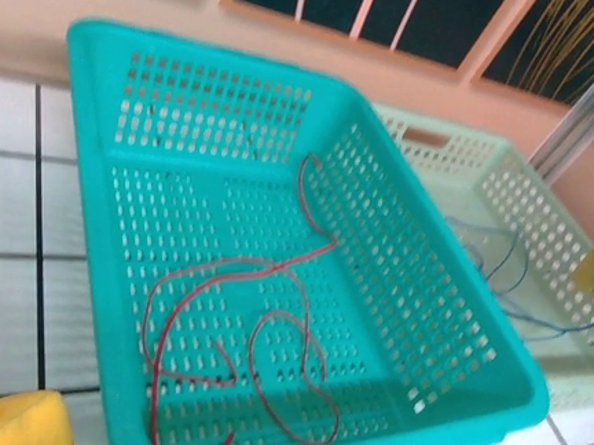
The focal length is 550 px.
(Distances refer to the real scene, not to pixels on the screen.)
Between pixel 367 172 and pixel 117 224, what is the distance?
211mm

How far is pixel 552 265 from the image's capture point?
585mm

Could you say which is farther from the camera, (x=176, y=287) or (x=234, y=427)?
(x=176, y=287)

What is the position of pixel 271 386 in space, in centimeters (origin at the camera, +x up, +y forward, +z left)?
(-11.2, 37.1, 1.7)

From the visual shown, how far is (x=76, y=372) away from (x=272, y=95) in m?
0.28

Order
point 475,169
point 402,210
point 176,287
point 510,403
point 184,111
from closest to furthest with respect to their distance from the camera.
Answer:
point 510,403 → point 176,287 → point 402,210 → point 184,111 → point 475,169

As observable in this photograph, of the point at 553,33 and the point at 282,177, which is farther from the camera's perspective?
the point at 553,33

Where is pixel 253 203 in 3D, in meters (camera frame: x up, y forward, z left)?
(0.017, 0.500, 0.039)

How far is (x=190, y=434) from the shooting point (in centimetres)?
32.6

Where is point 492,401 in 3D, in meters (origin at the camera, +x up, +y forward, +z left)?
(-0.115, 0.341, -0.126)

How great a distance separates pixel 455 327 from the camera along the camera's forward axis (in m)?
0.38

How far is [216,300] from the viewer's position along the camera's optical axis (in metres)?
0.40

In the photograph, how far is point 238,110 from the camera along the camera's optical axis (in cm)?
48.9

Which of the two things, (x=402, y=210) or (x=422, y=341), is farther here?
(x=402, y=210)

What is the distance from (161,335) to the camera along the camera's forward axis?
0.36 metres

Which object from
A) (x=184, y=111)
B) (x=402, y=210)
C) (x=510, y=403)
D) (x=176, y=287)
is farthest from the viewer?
(x=184, y=111)

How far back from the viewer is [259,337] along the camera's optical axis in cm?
39.5

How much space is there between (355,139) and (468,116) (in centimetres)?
31.8

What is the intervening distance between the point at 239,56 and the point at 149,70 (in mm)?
76

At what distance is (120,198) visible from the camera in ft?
1.43

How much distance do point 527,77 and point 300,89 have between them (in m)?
0.40

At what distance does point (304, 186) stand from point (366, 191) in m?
0.08

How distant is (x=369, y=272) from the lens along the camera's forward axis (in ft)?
1.49
